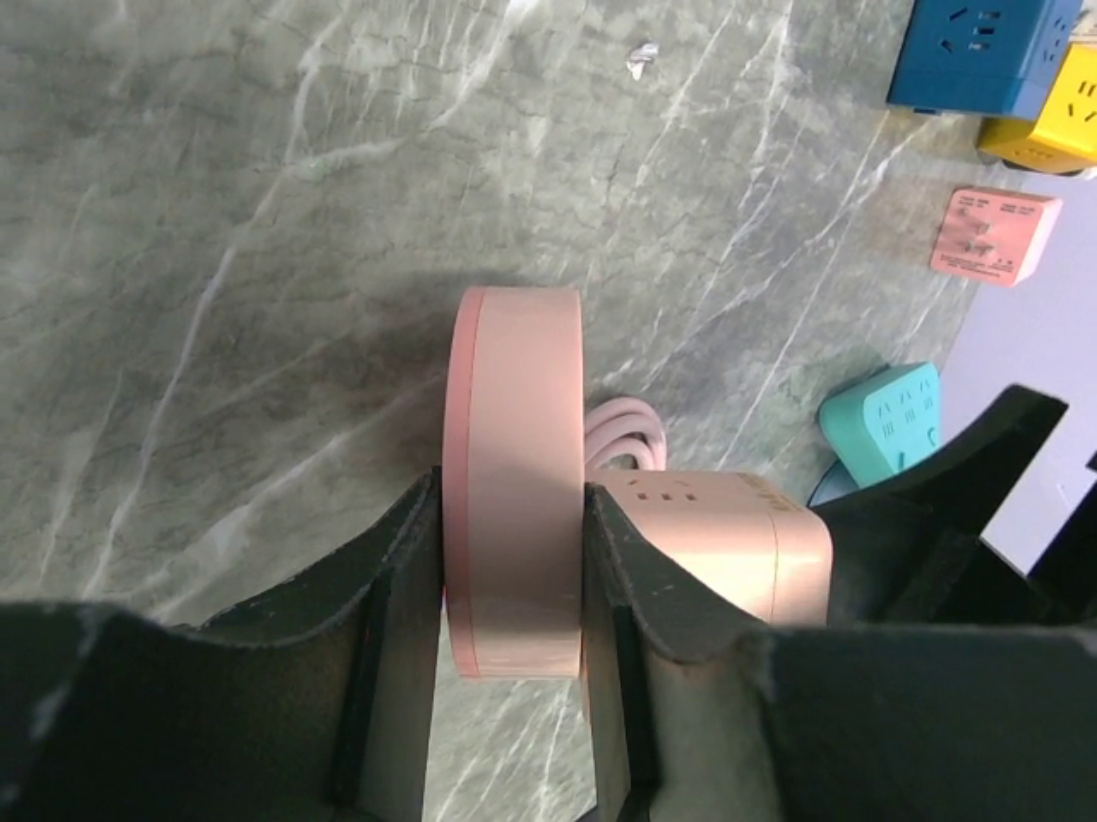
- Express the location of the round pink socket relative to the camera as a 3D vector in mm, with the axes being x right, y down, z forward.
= -7, 7, 131
